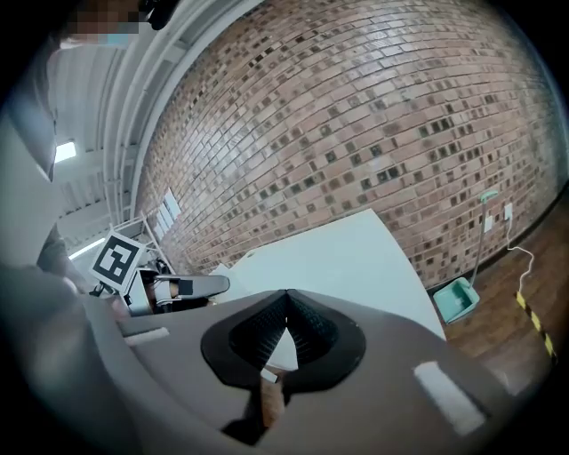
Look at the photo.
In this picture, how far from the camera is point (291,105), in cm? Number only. 51.4
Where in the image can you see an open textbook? Can't see any open textbook
